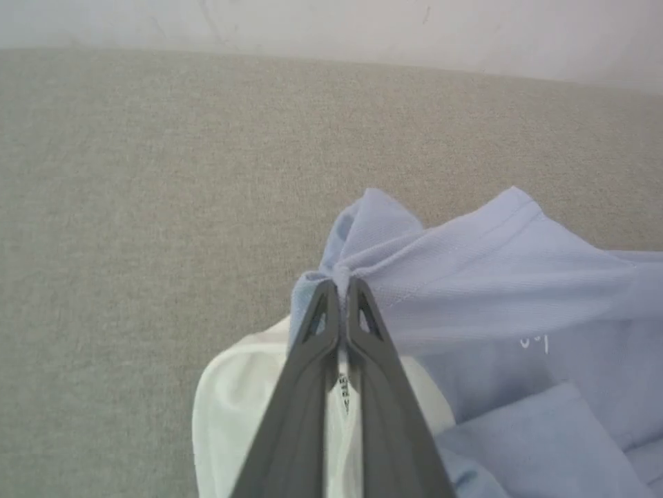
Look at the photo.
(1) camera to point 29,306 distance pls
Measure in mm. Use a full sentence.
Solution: Seen from the camera, point 29,306 lies at a depth of 180mm.
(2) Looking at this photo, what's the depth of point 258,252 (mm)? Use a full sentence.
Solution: The estimated depth of point 258,252 from the camera is 205mm.
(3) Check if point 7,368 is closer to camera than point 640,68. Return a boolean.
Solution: True
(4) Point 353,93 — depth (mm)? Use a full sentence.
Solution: From where the picture was taken, point 353,93 is about 301mm away.
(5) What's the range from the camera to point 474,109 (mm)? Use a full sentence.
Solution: Judging by eye, point 474,109 is 312mm from the camera.
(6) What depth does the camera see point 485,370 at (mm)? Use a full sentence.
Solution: From the viewpoint of this photo, point 485,370 is 177mm away.
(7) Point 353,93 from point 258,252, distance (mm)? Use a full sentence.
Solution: distance from point 353,93 to point 258,252 is roughly 180mm
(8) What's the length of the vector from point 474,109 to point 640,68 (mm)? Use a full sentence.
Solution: The distance from point 474,109 to point 640,68 is 465mm.
